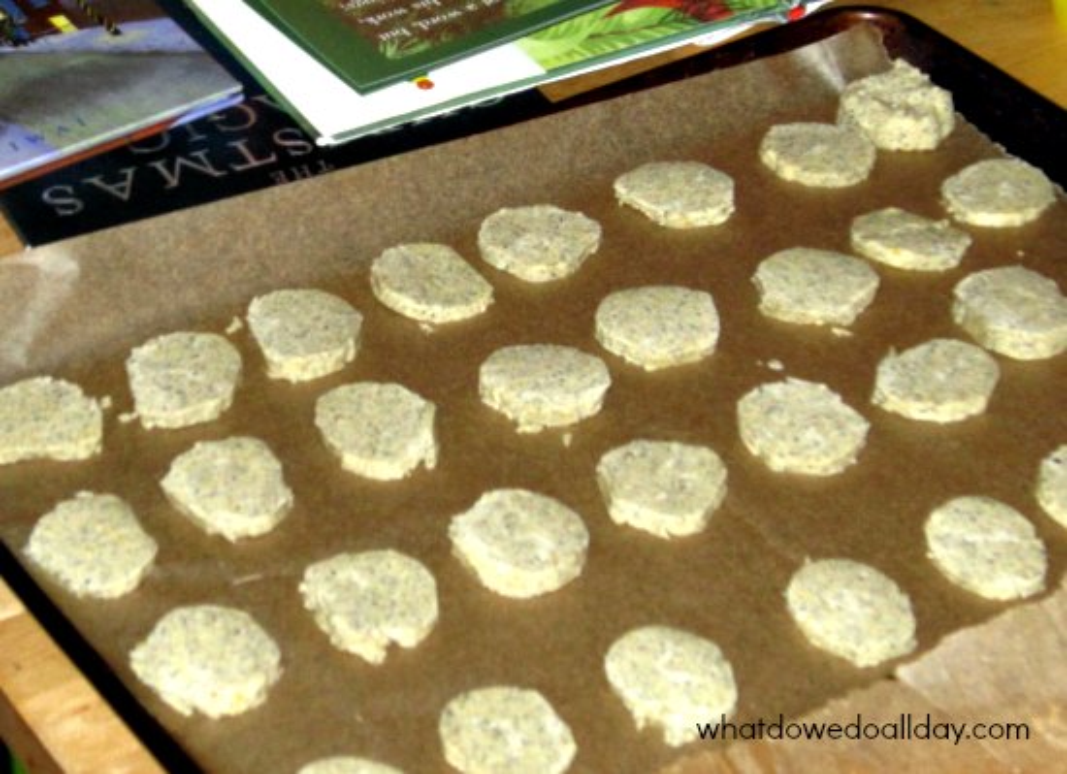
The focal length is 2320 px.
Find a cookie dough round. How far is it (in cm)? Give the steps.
Pixel: (208, 660)
Edge pixels: (130, 652), (280, 668)
Size in pixels = √((280 − 130)² + (668 − 652)²) = 151 px
True size ≈ 4.3 cm
Distance from the camera = focal length × true size ÷ size in pixels = 2320 × 4.3 ÷ 151 = 66.1 cm
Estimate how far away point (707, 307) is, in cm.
77.7
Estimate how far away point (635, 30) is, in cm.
88.8
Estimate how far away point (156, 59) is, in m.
0.877
